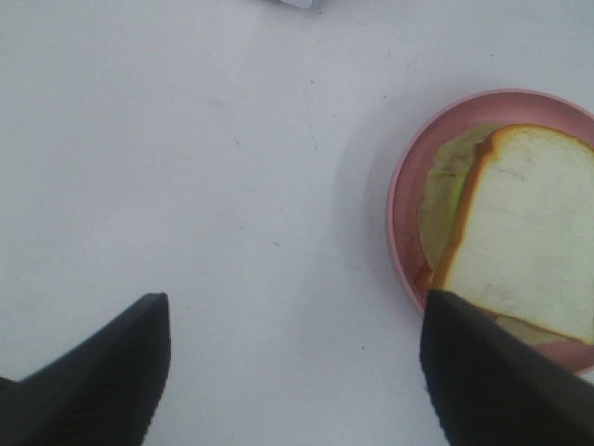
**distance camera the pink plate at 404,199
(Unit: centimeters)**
34.7

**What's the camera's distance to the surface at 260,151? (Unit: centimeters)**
35.3

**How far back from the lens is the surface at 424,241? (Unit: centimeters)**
33.7

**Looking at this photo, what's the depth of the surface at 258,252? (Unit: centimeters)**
34.0

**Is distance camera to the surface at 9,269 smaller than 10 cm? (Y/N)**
N

